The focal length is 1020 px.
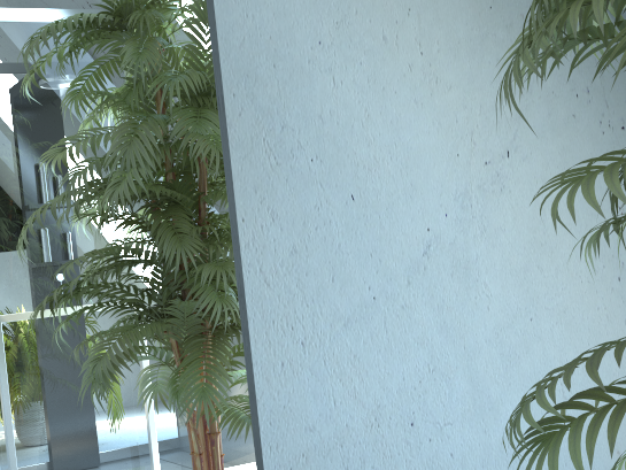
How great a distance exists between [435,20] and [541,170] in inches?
17.9

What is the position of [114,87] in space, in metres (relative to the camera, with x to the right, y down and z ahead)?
(-0.39, -0.29, 1.98)

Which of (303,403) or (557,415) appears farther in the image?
(303,403)

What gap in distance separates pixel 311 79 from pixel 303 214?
291mm

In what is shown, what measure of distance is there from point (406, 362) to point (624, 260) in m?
0.72

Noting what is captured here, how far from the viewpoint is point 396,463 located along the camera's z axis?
7.38 feet

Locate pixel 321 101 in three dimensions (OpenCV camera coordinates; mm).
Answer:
(16, -286, 2214)

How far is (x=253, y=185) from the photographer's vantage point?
2111 mm

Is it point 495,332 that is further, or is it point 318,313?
point 495,332

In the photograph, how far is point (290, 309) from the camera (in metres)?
2.13

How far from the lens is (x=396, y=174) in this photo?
7.56 feet

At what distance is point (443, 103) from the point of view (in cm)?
239

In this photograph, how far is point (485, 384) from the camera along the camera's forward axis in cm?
239

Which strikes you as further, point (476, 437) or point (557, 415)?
point (476, 437)

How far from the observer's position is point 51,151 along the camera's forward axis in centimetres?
190

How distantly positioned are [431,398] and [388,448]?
0.52 ft

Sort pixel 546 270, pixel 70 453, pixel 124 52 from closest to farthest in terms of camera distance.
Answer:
pixel 70 453, pixel 124 52, pixel 546 270

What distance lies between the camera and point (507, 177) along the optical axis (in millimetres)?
2474

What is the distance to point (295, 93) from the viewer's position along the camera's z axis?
2.18 metres

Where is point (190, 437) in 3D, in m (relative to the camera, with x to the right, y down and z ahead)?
(-0.25, 0.40, 2.01)

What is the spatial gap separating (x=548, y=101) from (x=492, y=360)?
2.14 feet

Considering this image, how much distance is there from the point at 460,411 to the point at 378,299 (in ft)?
1.11

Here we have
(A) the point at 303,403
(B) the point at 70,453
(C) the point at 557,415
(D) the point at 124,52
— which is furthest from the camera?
(A) the point at 303,403
